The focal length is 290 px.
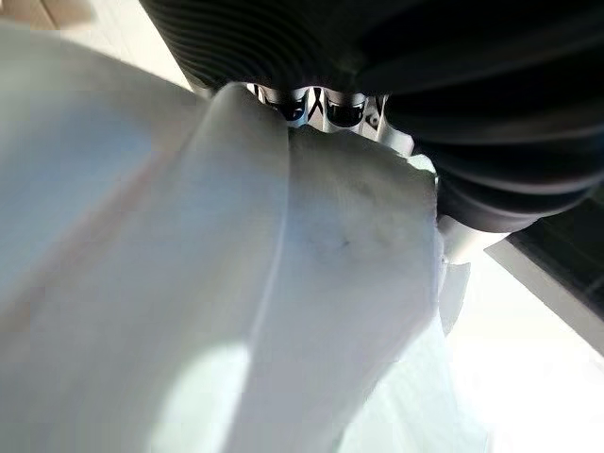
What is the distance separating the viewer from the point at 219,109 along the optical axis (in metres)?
0.08

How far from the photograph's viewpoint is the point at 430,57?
0.164ft

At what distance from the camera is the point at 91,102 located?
2.93 inches

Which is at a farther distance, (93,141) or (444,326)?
(444,326)

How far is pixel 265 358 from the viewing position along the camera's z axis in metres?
0.07

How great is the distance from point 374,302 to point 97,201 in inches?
2.72

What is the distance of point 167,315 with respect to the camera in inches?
2.56

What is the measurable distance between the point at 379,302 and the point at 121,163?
7.1 centimetres

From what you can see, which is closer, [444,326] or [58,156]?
[58,156]

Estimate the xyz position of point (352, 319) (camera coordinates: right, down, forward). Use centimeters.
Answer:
(1.1, 2.0, 7.6)

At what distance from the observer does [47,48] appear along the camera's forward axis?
8.2 centimetres

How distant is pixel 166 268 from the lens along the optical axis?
6.8 centimetres

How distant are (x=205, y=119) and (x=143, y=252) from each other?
39 mm

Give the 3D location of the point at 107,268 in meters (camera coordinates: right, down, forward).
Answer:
(-0.044, 0.006, 0.066)

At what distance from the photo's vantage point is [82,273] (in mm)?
65

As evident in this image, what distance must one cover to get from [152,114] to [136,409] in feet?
0.22

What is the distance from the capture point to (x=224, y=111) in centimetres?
8.3

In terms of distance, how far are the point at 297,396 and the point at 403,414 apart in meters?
0.10

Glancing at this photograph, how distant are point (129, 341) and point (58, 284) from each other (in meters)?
0.02

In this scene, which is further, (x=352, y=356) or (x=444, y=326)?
(x=444, y=326)

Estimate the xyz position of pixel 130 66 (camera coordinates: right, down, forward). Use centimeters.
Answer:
(-4.9, -4.9, 8.3)
